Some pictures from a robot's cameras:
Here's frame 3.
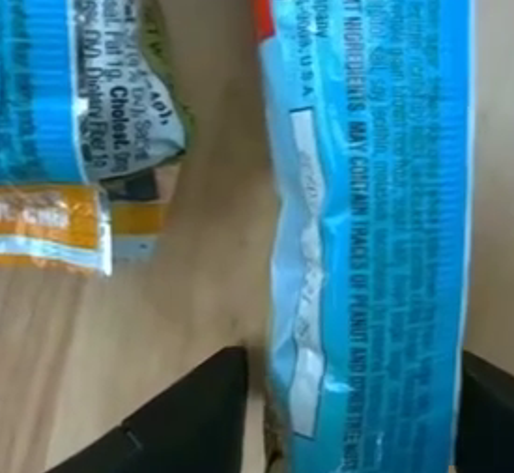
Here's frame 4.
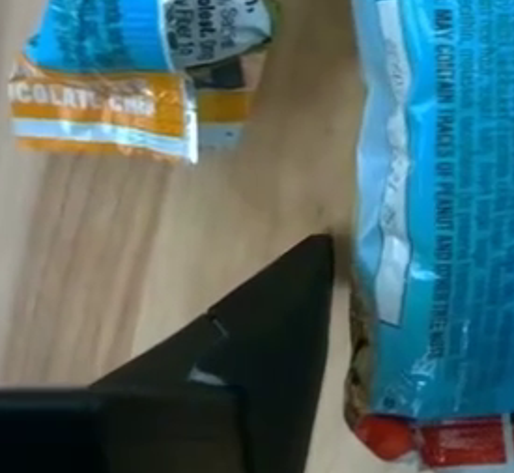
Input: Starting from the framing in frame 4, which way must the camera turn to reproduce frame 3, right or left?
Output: right
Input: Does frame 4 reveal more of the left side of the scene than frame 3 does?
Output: yes
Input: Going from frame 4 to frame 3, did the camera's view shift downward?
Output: no
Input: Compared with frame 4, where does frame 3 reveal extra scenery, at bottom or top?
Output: top
